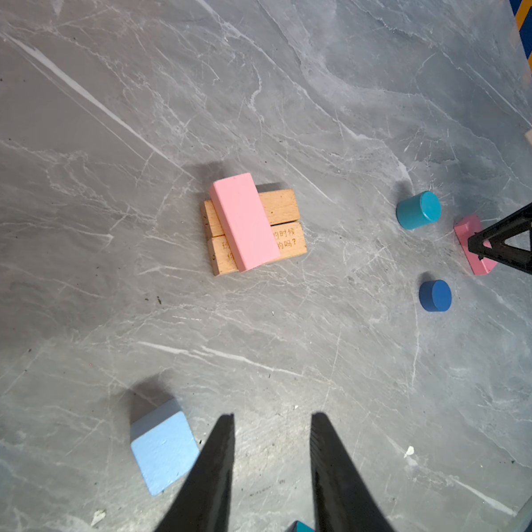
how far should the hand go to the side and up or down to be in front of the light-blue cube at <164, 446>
5.8 centimeters left, then 7.0 centimeters down.
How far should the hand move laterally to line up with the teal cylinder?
14.4 centimeters right.
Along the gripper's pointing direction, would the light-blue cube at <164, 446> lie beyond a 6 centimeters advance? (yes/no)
No.
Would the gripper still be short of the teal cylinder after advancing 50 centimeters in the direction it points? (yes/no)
No.
